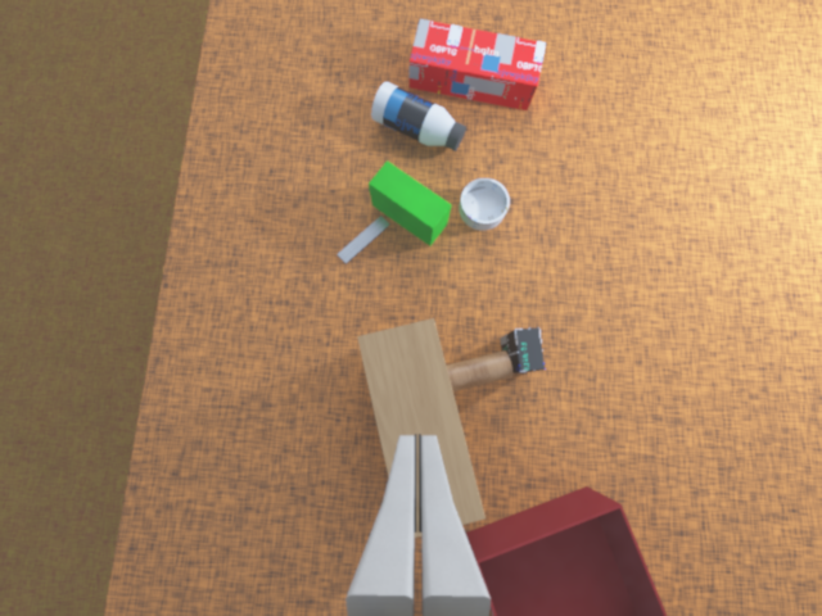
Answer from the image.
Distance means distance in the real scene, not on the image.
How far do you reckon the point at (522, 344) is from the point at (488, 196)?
0.194 meters.
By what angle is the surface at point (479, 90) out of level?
90°.
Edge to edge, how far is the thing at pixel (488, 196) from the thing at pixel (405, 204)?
0.019 meters.
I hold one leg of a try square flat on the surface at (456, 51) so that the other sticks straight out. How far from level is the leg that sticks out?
90°.
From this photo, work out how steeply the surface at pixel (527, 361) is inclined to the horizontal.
1°.
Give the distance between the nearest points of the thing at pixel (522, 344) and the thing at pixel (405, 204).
0.132 meters.
